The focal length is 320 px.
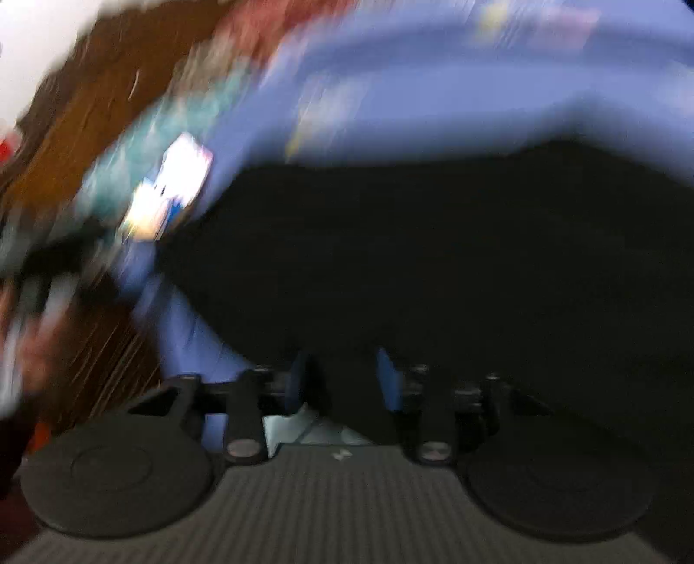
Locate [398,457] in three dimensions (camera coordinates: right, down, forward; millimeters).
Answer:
(9, 33, 53)

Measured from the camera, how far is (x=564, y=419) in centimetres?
5.7

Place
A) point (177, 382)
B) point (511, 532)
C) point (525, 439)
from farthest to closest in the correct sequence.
point (177, 382) > point (525, 439) > point (511, 532)

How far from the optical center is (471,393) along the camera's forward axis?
0.256 feet

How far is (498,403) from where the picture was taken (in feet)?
0.228

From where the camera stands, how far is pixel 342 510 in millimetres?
40

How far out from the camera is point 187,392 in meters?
0.074

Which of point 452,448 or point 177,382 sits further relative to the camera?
point 177,382

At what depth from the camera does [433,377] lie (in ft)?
0.292

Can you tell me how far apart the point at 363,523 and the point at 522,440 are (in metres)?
0.037

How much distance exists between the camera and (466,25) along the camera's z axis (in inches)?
14.74

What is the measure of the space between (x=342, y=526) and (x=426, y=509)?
13 millimetres

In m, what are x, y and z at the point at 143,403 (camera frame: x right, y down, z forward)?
(-0.055, 0.032, 0.068)

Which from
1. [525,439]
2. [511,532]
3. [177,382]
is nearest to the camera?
[511,532]

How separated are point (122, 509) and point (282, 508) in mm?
28

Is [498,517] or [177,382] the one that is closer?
[498,517]

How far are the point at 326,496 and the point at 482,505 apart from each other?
2.6 cm

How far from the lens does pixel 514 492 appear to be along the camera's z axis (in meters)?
0.040

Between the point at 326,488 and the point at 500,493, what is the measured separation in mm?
30

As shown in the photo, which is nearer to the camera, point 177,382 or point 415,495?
point 415,495

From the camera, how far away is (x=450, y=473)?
0.047m

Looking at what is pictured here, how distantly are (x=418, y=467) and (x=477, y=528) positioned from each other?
0.017 meters

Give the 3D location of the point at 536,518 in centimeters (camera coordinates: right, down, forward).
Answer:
(2.9, 3.7, 3.3)
